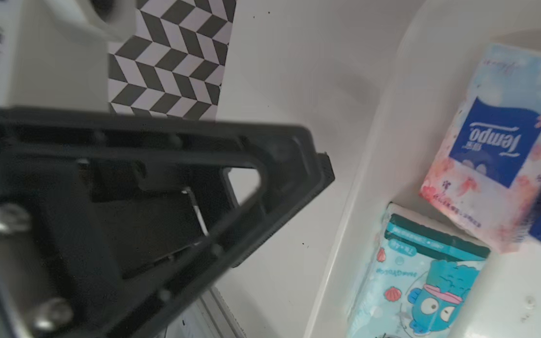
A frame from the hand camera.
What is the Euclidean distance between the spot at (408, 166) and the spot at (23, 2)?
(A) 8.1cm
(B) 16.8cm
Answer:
B
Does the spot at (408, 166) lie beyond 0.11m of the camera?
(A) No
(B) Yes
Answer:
B
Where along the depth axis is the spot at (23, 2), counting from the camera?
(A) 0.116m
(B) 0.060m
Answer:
A
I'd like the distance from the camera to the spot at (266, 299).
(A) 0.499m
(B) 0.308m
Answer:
B
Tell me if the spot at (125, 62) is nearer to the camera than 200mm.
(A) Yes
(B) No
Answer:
B
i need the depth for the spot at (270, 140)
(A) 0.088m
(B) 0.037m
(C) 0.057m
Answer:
A
